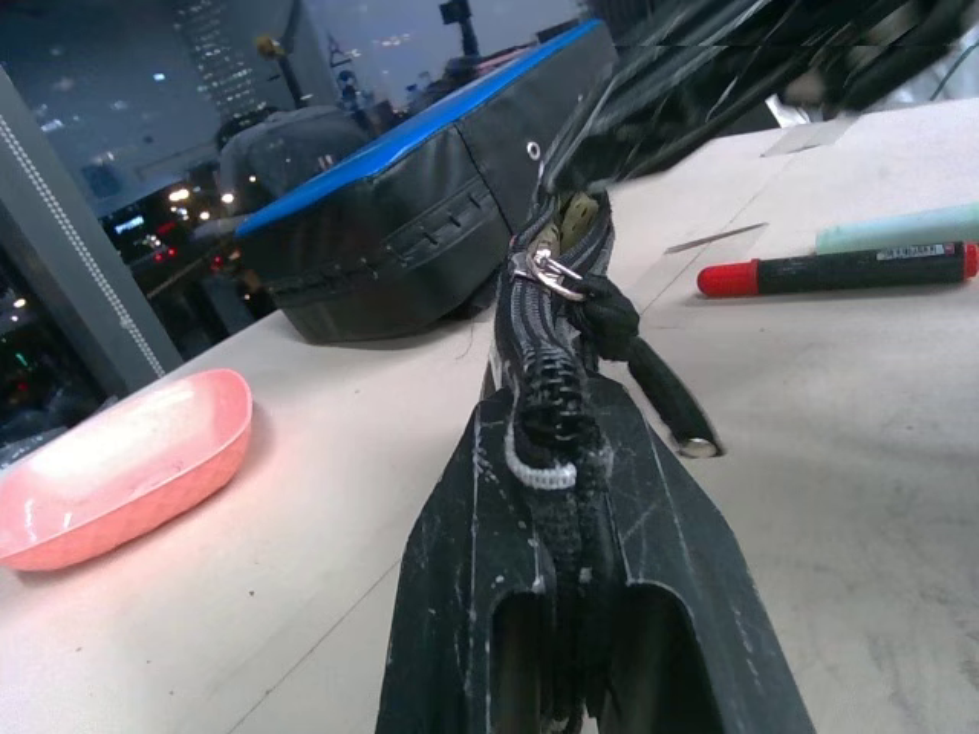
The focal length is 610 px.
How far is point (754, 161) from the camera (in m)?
0.542
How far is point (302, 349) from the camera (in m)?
0.532
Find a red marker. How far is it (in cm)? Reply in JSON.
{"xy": [832, 269], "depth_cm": 30.3}
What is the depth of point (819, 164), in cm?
47.3
